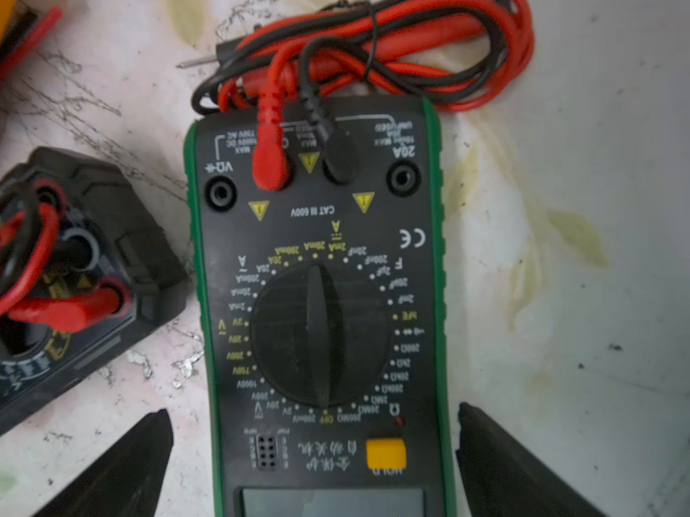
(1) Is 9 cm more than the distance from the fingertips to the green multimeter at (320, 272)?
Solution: Yes.
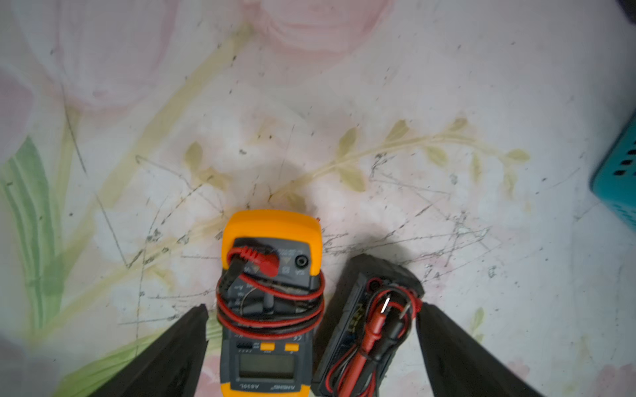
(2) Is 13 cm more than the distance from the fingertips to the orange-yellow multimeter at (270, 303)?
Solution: Yes.
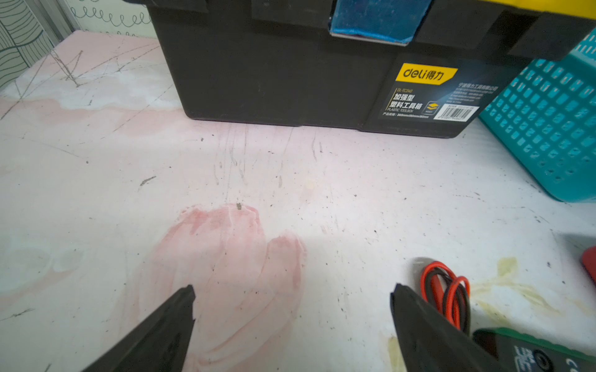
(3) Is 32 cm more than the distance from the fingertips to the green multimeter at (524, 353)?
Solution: Yes.
